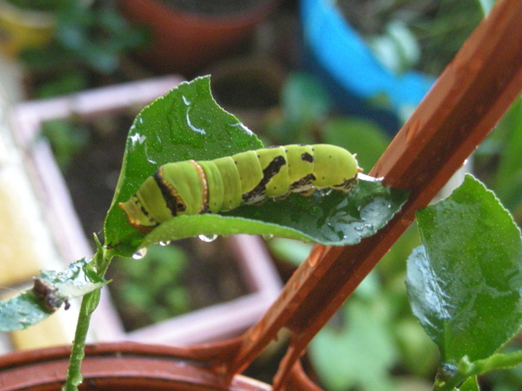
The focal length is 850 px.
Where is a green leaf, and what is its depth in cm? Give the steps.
Pixel: (225, 137)
Endpoints: (126, 150), (384, 223)
Span in the image = sqrt((384 - 126)^2 + (223 - 150)^2) = 268 px
Actual span ≈ 4.8 cm
Distance = focal length * actual span / span in the image = 850 * 4.8 / 268 = 15.2 cm
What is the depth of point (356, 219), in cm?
14.3
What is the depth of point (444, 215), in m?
0.148
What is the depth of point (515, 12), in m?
0.118
